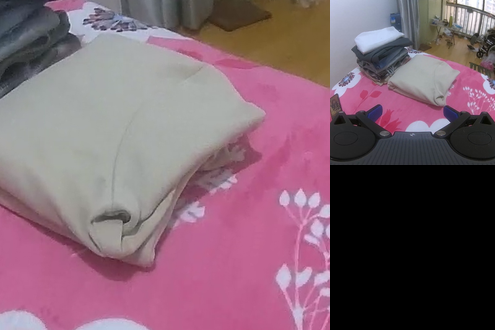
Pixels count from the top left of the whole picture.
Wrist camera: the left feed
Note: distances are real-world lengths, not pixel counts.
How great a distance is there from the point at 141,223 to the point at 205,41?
4.329 ft

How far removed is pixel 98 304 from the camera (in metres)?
0.342

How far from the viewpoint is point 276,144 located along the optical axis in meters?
0.457

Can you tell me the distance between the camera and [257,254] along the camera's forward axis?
36.5cm

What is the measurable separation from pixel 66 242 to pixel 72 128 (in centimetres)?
10.2

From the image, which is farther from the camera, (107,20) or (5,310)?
(107,20)

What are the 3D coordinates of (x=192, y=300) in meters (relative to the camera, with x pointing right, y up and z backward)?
(0.020, -0.103, -0.340)

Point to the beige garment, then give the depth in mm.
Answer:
(106, 139), 401 mm

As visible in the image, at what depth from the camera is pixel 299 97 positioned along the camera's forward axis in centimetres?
51.4

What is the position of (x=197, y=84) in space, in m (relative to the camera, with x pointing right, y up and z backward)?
(0.031, 0.079, -0.447)

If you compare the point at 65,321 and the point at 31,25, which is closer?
the point at 65,321

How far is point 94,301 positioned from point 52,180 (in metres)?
0.103

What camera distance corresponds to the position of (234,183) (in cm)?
42.0

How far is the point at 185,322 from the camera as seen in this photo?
327 mm

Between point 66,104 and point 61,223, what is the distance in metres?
0.134

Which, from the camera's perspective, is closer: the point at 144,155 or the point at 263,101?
the point at 144,155

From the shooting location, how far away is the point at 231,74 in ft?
1.810

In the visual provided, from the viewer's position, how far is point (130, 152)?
386mm
